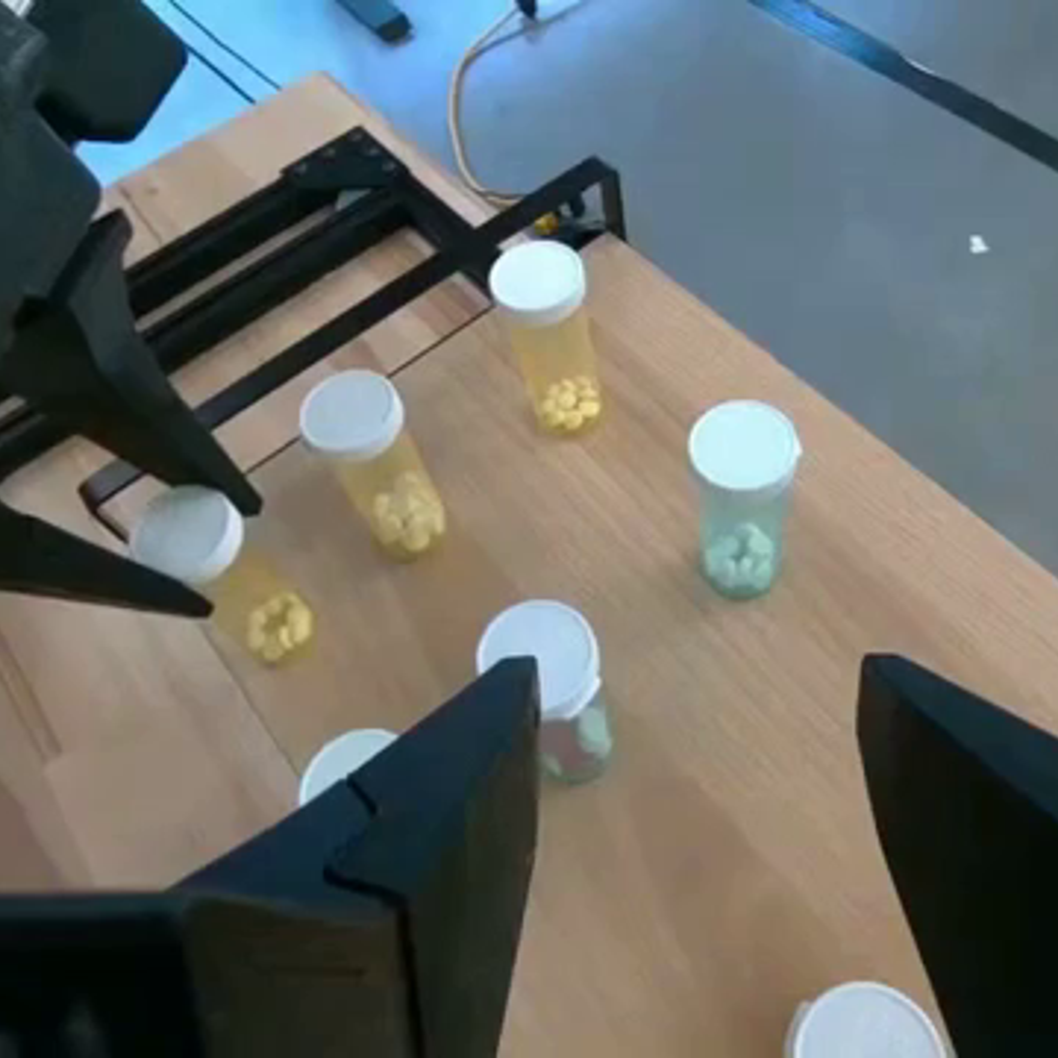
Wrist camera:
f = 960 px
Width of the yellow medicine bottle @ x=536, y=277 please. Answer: 2.3 cm.
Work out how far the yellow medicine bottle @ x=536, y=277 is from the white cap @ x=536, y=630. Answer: 10.7 cm.
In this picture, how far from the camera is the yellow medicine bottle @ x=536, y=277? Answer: 26.5 cm.
